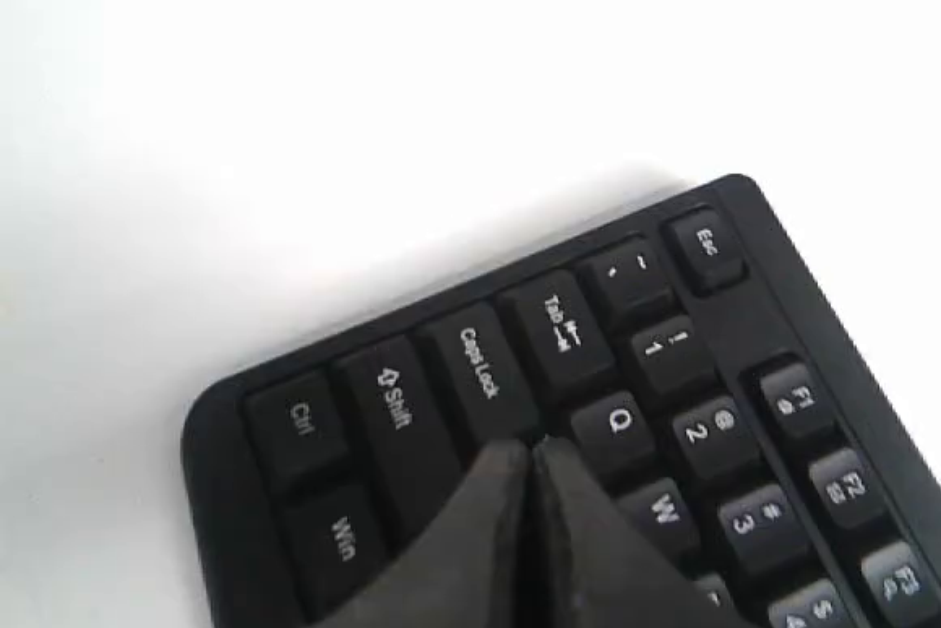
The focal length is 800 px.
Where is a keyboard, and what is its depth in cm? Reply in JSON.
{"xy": [672, 339], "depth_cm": 16.8}
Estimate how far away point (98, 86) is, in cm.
20.2
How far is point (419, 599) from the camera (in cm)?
7.2
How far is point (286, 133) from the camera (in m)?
0.201
